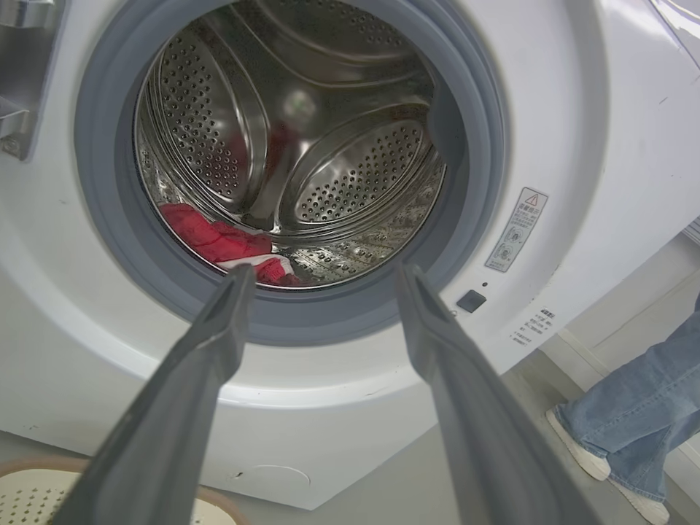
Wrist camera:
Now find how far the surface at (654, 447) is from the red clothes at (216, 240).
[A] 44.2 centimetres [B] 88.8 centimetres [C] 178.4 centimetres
[C]
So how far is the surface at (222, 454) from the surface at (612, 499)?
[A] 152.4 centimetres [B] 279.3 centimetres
[A]
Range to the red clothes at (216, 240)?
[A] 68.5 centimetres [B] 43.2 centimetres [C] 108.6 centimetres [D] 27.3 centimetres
[B]
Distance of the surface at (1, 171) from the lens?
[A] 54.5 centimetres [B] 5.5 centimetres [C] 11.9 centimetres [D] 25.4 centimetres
[D]
